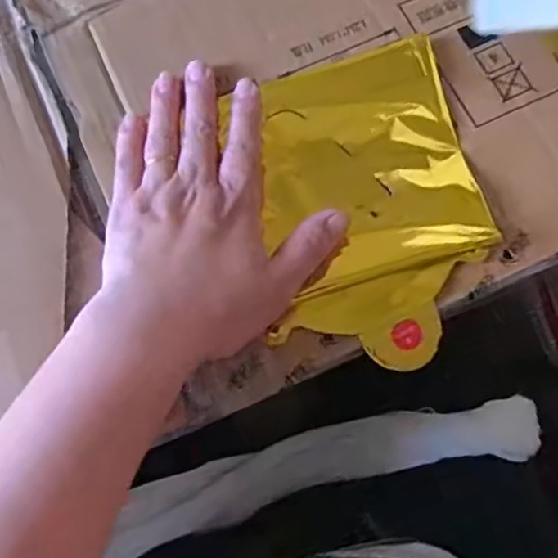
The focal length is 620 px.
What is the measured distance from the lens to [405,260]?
323 millimetres

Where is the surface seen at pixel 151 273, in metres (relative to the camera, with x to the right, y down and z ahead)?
(-0.056, -0.002, 0.271)

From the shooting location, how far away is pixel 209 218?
0.293 m

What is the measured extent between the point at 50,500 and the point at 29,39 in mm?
263

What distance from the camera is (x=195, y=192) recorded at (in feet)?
0.991

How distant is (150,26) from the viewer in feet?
1.165

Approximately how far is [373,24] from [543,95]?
0.104 meters

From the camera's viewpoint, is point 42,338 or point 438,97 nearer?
point 42,338

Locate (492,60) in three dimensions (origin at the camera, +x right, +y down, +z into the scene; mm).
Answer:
(123, -126, 355)

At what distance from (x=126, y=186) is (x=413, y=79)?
0.169 metres

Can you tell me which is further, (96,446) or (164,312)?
(164,312)

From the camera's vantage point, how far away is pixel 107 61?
13.77 inches

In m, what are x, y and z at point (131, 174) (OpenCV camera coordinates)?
(-0.077, -0.054, 0.314)

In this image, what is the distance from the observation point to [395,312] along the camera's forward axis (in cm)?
31.7

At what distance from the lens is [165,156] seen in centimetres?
31.6

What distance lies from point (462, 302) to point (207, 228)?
0.450 feet

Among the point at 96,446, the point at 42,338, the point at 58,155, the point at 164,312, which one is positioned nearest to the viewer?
the point at 96,446

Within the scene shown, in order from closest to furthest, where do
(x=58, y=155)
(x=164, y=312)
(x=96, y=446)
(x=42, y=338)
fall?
1. (x=96, y=446)
2. (x=164, y=312)
3. (x=42, y=338)
4. (x=58, y=155)

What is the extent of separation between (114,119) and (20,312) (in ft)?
0.391

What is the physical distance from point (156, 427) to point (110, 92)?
0.195m

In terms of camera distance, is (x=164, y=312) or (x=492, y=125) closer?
(x=164, y=312)

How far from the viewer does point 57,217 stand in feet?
1.058

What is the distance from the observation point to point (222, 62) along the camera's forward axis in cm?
35.1
